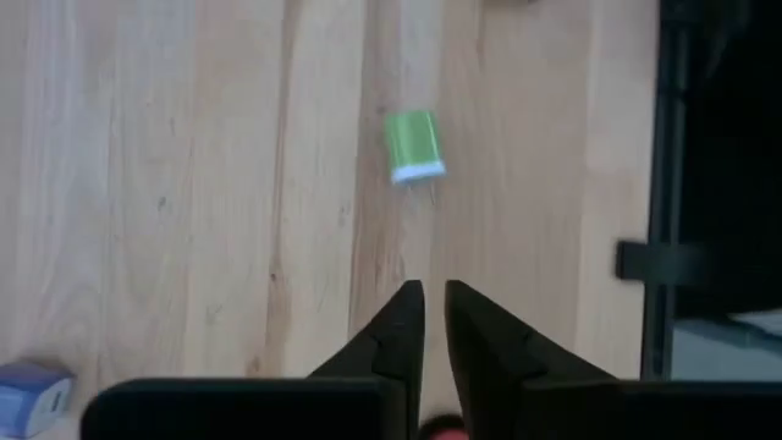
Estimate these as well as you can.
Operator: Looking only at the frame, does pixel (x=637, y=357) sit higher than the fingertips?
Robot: No.
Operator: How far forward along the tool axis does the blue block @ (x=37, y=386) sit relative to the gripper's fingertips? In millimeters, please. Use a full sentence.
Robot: In the gripper's forward direction, the gap from the tips to the blue block @ (x=37, y=386) measures 66 millimeters.
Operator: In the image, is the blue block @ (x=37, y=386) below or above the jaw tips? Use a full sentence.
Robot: In the image, the blue block @ (x=37, y=386) is below the jaw tips.
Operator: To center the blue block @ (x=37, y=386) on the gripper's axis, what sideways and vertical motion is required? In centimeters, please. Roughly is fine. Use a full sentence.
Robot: In gripper coordinates, pointing the fingers straight at the blue block @ (x=37, y=386) calls for a shift of 20 centimeters left and 9 centimeters down.
